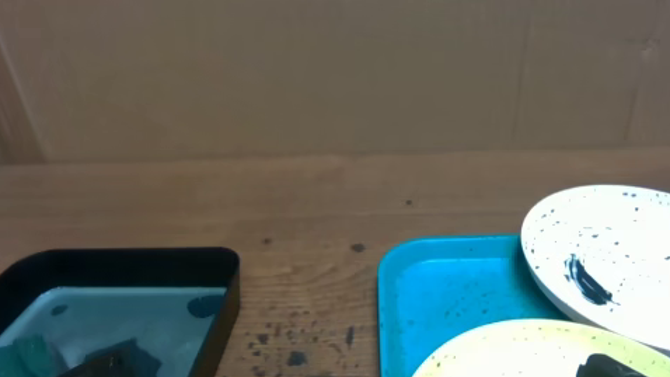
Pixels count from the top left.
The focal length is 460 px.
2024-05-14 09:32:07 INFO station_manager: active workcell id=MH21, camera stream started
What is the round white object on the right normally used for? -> Serving or holding food
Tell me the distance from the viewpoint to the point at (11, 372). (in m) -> 0.298
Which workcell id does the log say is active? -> MH21
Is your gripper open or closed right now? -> It looks open, with a dark fingertip at each side of the bottom edge and a wide gap between them.
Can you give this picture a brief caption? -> Speckled plates and trays on wood
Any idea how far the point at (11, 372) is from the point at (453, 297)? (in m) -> 0.309
